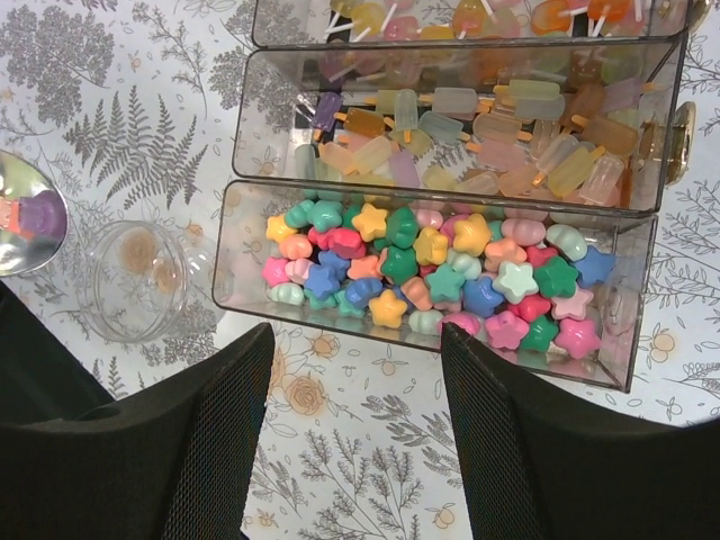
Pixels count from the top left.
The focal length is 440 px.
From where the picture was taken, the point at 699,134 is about 24.2 cm away.
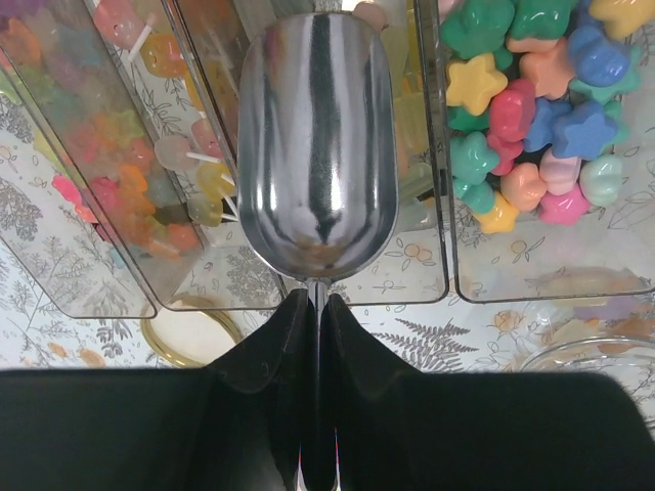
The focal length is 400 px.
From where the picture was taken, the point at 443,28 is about 14.3 cm away.
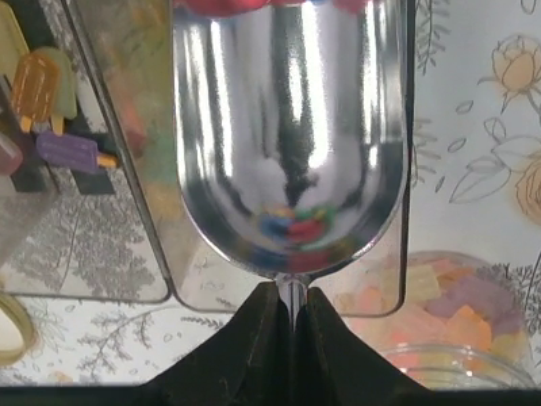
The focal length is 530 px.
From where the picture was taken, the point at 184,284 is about 27.8 cm away.
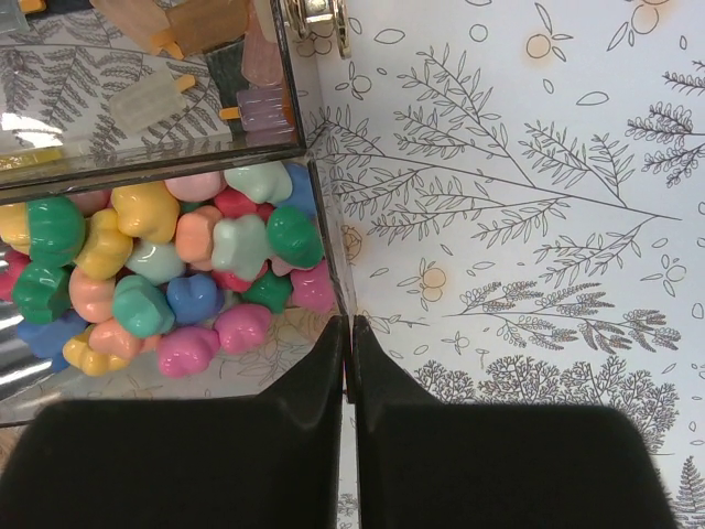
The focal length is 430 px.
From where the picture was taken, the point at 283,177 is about 14.7 cm away.
